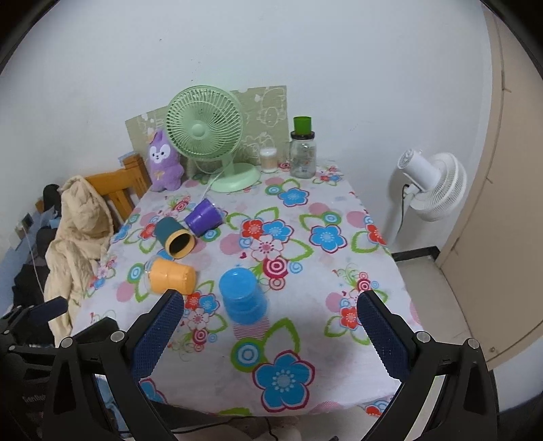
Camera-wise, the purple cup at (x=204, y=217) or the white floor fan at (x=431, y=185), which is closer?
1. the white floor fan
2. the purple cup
2.
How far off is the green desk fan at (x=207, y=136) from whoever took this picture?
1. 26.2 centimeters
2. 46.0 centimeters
2.
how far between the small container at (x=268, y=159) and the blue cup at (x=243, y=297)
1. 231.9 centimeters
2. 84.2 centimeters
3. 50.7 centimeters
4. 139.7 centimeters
3.
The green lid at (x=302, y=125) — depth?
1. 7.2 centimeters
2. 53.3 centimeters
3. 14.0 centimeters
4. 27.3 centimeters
2.
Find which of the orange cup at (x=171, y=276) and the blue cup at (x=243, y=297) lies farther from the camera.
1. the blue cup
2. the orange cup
2.
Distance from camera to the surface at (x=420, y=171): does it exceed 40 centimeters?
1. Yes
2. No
1.
